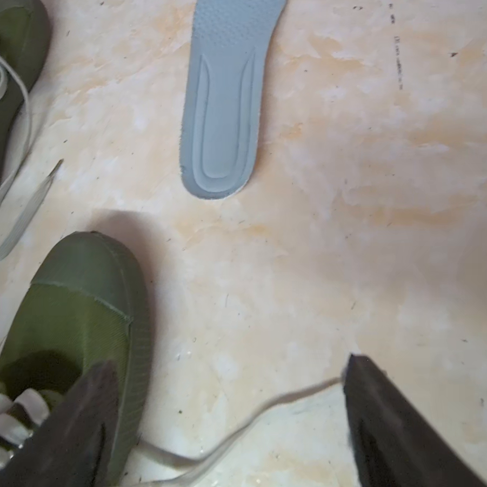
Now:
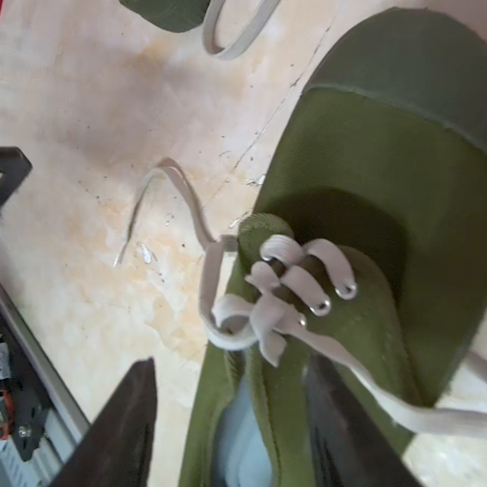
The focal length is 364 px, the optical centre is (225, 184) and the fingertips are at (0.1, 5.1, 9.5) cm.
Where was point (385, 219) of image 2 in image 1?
[71, 366]
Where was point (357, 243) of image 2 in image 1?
[54, 386]
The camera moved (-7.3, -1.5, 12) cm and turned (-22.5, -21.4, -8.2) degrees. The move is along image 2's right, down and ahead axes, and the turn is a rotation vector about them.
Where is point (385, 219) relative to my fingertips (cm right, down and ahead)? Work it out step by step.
Same point in image 1: (71, 366)
Lens distortion: small
With the camera's turn undone = (71, 366) rotated by (22.5, 21.4, 8.2) degrees = (213, 191)
Disparity in x = 213 - 385 = -172 px
Pixels from centre = 213 - 225 = -12 px
Depth = (focal length × move right - pixels from centre × move ahead) / disparity = (364 × (-7.3) - (-12) × 12) / (-172) = (-2657.2 - (-144)) / (-172) = -2513.2 / (-172) = 14.6 cm
Right of the camera = (x - centre x) × depth / focal length = (385 - 225) × 14.6 / 364 = 6.4 cm
Down from the camera = (y - centre y) × depth / focal length = (219 - 184) × 14.6 / 364 = 1.4 cm
From the fingertips = (right, down, depth) - fingertips = (6.4, 1.4, 14.6) - (0.1, 5.1, 9.5) = (6.3, -3.7, 5.1) cm
Between the fingers? no
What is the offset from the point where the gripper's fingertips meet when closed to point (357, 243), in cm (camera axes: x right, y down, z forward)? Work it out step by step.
Same point in image 1: (54, 386)
Lens distortion: small
With the camera's turn undone = (54, 386) rotated by (22.5, 21.4, 8.2) degrees = (199, 203)
Disparity in x = 199 - 357 = -158 px
Pixels from centre = 199 - 225 = -26 px
Depth = (focal length × move right - pixels from centre × move ahead) / disparity = (364 × (-7.3) - (-26) × 12) / (-158) = (-2657.2 - (-312)) / (-158) = -2345.2 / (-158) = 14.8 cm
Right of the camera ≈ 5.4 cm
Down from the camera ≈ 2.2 cm
From the fingertips = (right, down, depth) - fingertips = (5.4, 2.2, 14.8) - (0.1, 5.1, 9.5) = (5.3, -2.9, 5.3) cm
Between the fingers? no
